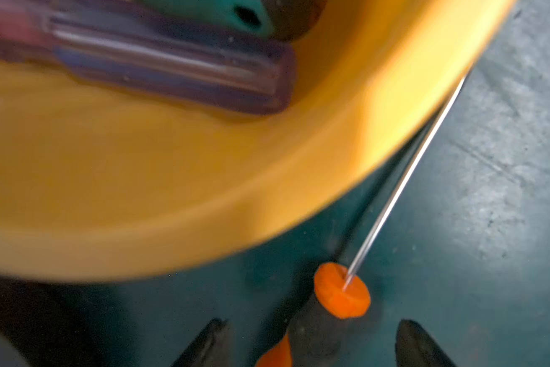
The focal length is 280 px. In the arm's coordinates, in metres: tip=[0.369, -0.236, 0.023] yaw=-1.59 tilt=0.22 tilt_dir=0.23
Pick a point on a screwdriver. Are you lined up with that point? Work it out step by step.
Screwdriver: pixel (309, 346)
Going straight down, the gripper lands at: (317, 337)
Offset right in the picture ≈ -0.002 m
Offset up in the picture ≈ 0.003 m
Picture right, in the arm's axes = (cos(yaw), sin(yaw)) = (cos(-1.59), sin(-1.59)) = (-0.019, -1.000)
Picture up, in the arm's axes = (-sin(yaw), cos(yaw)) = (1.000, -0.019)
Move = offset right · picture right + offset up · picture up = -0.002 · (-0.019, -1.000) + 0.003 · (1.000, -0.019) = (0.003, 0.002) m
New position = tip + move = (0.369, -0.236) + (0.003, 0.002) = (0.372, -0.234) m
Distance to move = √(0.003² + 0.002²) = 0.004 m
Lined up (within 0.02 m)? 0.004 < 0.02, so yes
